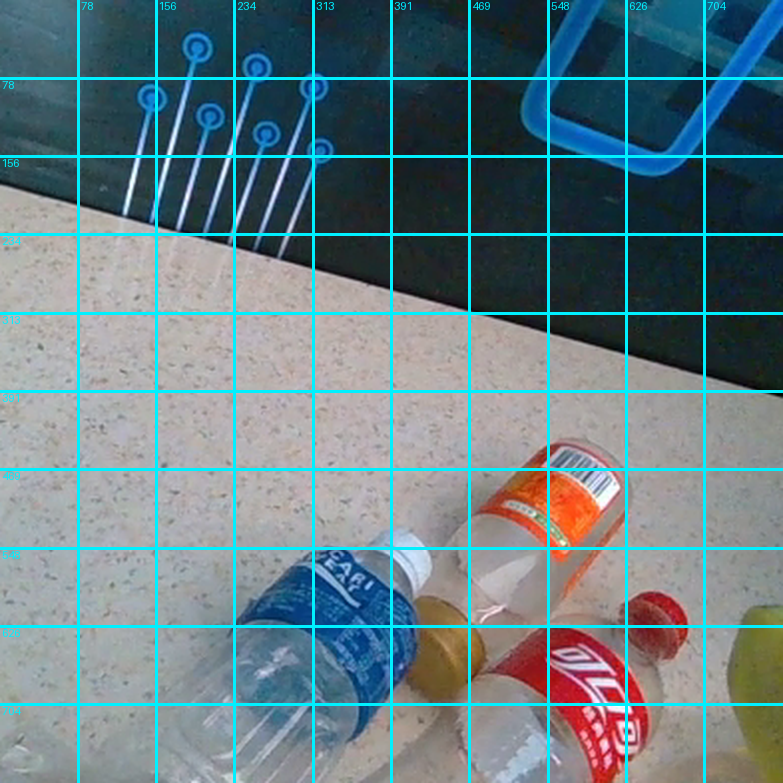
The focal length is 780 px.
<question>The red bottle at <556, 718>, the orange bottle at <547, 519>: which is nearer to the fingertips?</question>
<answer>the red bottle</answer>
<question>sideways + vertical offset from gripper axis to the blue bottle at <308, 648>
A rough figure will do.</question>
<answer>left by 1 cm, down by 14 cm</answer>
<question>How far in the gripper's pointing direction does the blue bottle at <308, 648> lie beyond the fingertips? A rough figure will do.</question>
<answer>13 cm</answer>
